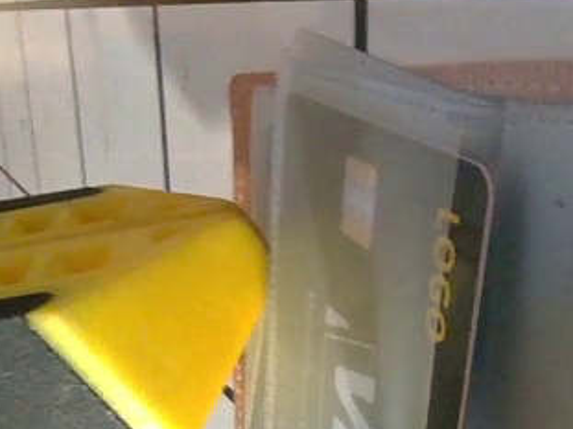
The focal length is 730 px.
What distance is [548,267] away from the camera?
87 mm

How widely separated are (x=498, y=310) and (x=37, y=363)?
0.066 meters

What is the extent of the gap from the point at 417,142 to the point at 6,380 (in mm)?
68

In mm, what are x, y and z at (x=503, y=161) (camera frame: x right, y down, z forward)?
(28, -7, 92)

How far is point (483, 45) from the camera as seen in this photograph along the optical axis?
0.304 ft

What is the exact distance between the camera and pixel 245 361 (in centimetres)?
16.0

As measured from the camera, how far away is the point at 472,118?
9.4cm

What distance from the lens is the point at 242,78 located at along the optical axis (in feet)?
0.519

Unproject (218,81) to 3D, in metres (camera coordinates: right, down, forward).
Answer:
(-0.015, -0.030, 0.172)

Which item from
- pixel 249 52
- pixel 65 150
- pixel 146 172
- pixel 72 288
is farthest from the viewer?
pixel 65 150

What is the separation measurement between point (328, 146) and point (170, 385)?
0.149 feet

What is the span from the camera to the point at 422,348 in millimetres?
92

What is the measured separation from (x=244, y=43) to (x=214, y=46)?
1.6 centimetres

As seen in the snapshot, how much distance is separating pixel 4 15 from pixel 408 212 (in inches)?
14.62

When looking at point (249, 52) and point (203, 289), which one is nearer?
point (203, 289)

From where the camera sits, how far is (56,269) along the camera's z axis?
0.124 metres

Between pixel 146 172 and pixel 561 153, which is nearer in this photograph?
pixel 561 153

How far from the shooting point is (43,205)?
0.488 ft

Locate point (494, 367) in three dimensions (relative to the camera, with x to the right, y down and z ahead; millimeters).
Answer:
(29, 21, 97)

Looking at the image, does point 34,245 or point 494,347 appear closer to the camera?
point 494,347

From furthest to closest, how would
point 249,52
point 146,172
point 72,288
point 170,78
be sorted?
1. point 146,172
2. point 170,78
3. point 249,52
4. point 72,288

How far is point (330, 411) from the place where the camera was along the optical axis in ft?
0.391
